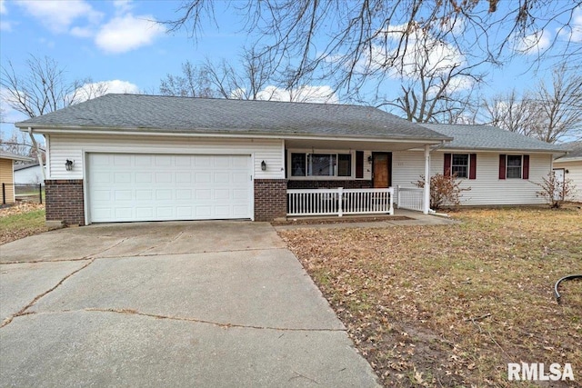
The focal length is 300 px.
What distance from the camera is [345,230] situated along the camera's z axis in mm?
7715

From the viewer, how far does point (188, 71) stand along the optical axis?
77.3 ft

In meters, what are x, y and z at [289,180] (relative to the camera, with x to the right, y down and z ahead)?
(-0.05, -0.52, 11.50)

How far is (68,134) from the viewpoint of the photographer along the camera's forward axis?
775 centimetres

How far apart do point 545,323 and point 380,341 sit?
1.70 meters

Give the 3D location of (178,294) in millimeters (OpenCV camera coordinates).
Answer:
(-1356, 1219, 3619)

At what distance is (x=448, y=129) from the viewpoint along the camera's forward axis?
14.9 meters

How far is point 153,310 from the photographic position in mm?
3207

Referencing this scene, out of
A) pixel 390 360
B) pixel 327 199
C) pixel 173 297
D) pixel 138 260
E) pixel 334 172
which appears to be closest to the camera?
pixel 390 360

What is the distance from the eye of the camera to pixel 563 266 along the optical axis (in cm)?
466

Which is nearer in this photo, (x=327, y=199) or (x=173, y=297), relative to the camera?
(x=173, y=297)

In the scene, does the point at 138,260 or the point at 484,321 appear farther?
the point at 138,260

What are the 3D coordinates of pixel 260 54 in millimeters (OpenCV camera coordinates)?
(-441, -2015, 4340)

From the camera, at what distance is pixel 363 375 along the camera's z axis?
2.17 metres

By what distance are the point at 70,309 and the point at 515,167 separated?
16321 millimetres

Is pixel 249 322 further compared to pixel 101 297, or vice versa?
pixel 101 297

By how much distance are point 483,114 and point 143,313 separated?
109 feet

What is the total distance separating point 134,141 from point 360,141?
6.46 metres

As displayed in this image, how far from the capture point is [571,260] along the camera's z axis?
4.99 metres

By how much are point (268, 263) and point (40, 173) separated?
51455 mm

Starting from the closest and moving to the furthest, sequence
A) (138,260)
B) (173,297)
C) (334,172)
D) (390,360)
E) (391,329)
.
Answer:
(390,360) → (391,329) → (173,297) → (138,260) → (334,172)

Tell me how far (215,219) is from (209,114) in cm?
344

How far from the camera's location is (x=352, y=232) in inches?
294
